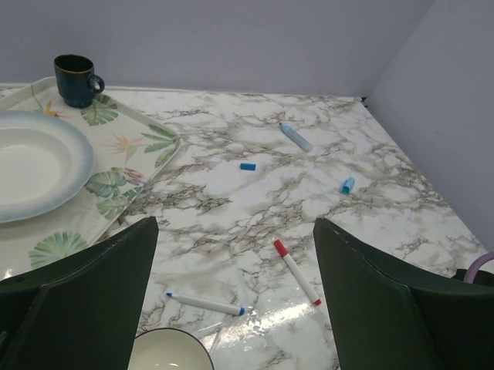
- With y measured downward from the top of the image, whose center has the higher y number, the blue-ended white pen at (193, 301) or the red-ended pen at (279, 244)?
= the blue-ended white pen
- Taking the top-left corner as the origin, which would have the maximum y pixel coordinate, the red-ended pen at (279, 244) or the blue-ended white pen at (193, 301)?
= the blue-ended white pen
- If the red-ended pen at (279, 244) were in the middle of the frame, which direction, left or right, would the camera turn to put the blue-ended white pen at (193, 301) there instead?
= left
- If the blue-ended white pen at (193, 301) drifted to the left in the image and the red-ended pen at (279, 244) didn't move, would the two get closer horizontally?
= no
